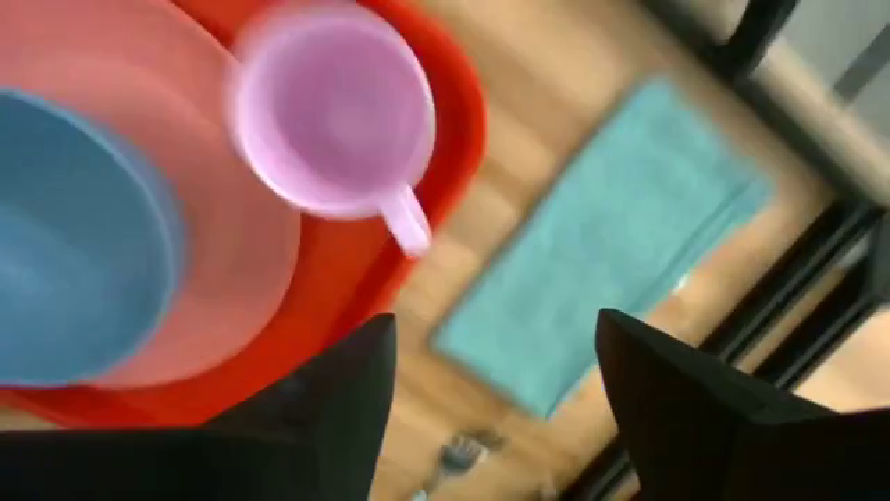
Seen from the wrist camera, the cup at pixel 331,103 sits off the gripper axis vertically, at 5 cm up.
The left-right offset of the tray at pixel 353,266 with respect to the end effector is 8 cm to the left.
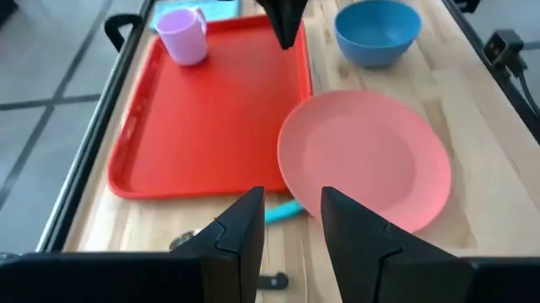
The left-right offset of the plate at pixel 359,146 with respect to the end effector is 13 cm to the right.
